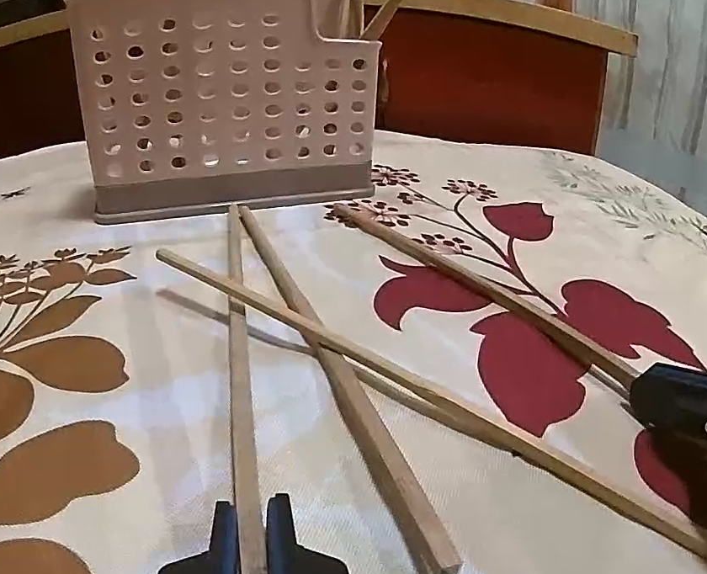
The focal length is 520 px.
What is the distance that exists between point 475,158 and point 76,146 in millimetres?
461

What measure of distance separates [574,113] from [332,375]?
72.5 cm

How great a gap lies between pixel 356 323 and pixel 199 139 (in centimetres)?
15.8

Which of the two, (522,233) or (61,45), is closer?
(522,233)

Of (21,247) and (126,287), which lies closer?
(126,287)

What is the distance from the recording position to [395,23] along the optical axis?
69.3 cm

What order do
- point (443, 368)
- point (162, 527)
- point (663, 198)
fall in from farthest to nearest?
point (663, 198) > point (443, 368) > point (162, 527)

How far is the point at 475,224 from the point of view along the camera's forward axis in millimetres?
325

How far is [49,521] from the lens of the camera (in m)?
0.111

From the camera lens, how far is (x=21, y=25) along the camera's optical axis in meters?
0.718

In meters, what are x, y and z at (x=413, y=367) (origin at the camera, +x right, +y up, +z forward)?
(0.022, -0.028, 0.186)

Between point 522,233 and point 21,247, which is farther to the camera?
point 522,233

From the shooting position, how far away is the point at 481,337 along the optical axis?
20.8 cm

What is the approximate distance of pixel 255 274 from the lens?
0.784 feet

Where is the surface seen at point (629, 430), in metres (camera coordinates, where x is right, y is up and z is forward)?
(0.107, -0.047, 0.170)

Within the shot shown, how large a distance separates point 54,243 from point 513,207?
310mm

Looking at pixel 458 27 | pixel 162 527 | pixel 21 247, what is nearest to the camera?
pixel 162 527

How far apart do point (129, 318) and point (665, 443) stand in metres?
0.223

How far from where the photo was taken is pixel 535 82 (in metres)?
0.711

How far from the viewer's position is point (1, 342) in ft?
0.589

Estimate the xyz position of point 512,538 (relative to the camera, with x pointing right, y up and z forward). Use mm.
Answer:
(47, -66, 125)

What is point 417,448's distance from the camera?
152mm

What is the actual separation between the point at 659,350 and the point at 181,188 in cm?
27.9
